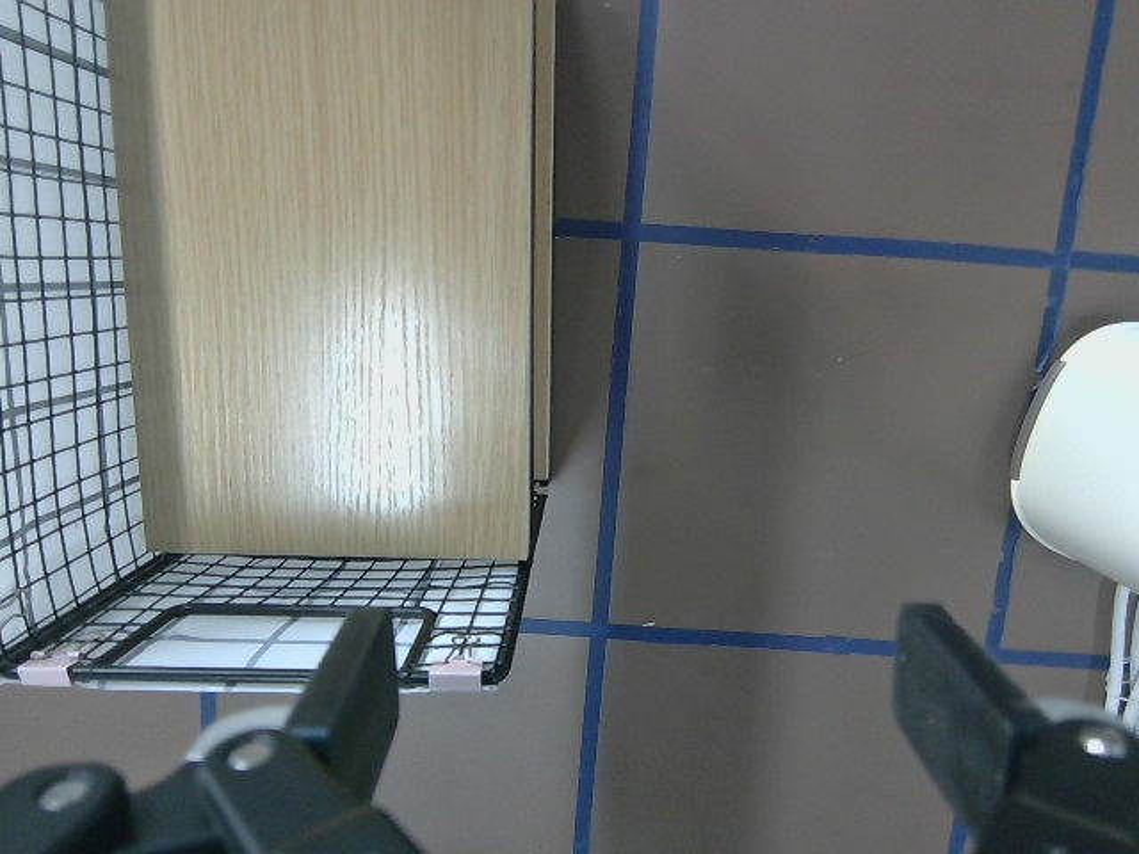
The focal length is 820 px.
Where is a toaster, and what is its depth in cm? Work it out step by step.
Position in the image: (1082, 468)
Edges: (1074, 342), (1074, 561)
Apparent size = 561 - 342 = 219 px
Physical size ≈ 12.4 cm
Distance from the camera = focal length * physical size / apparent size = 820 * 12.4 / 219 = 46.4 cm
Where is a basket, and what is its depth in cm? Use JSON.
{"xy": [467, 593], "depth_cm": 41.0}
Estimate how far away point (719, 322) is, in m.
0.472
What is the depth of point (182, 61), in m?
0.390
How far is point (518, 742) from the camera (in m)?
0.502
